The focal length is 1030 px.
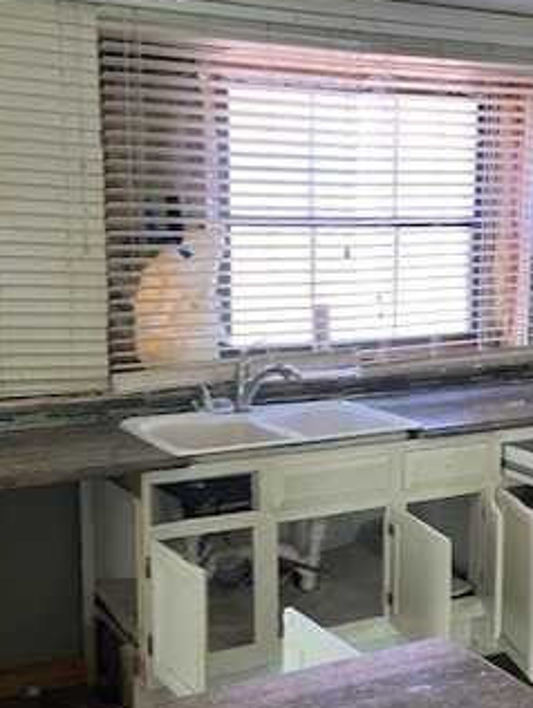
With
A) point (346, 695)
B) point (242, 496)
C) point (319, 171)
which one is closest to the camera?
point (346, 695)

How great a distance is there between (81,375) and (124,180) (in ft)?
1.90

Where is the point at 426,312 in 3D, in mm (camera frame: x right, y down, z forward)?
(568, -147, 3618)

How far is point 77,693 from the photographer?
10.3 ft

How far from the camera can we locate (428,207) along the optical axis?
356cm

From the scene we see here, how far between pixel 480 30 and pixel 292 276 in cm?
109

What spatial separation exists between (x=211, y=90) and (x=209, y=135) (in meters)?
0.13

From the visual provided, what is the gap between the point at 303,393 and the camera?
11.1ft

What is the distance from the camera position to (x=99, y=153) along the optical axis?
9.87 feet

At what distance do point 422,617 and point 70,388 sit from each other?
1.21m

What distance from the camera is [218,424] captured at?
3.10 metres

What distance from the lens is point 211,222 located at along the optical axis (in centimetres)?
320

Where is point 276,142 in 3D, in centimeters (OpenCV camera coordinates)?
(4, -66, 327)

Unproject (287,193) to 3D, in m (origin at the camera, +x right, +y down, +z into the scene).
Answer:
(0.07, -0.51, 3.30)

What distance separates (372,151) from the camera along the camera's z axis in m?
3.43

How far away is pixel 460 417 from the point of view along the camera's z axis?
3.15 m

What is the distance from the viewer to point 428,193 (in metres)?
3.55

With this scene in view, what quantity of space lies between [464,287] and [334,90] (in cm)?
87

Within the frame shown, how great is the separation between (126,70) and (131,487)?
47.7 inches

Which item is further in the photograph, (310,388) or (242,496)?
(310,388)

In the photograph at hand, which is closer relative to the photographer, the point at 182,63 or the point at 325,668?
the point at 325,668

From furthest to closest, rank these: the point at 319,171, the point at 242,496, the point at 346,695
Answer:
the point at 319,171 > the point at 242,496 > the point at 346,695
